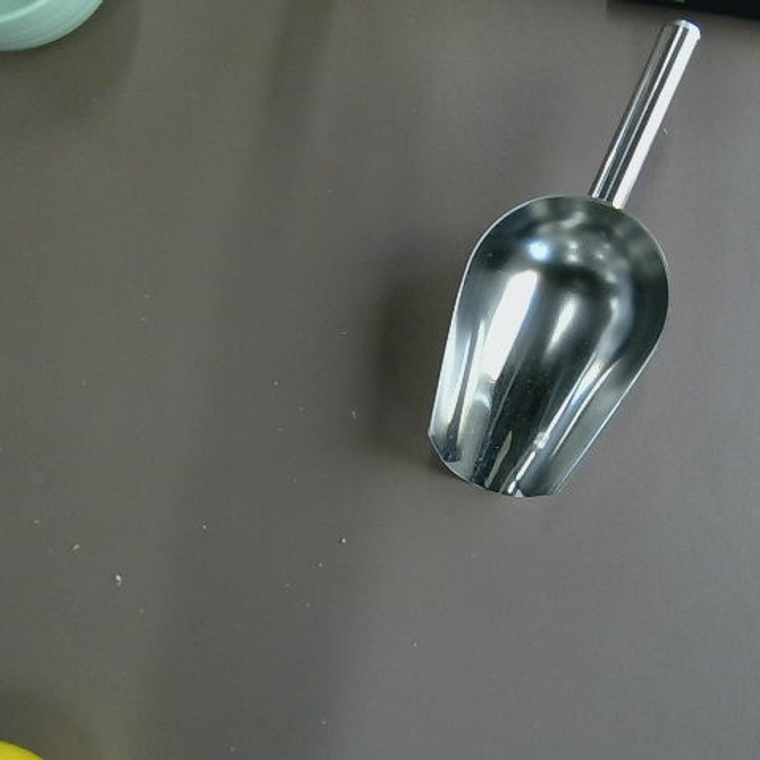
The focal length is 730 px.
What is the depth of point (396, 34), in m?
0.40
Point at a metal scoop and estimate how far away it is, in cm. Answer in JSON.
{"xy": [559, 317], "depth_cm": 36.2}
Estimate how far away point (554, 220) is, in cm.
34.9
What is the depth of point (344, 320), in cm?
38.0
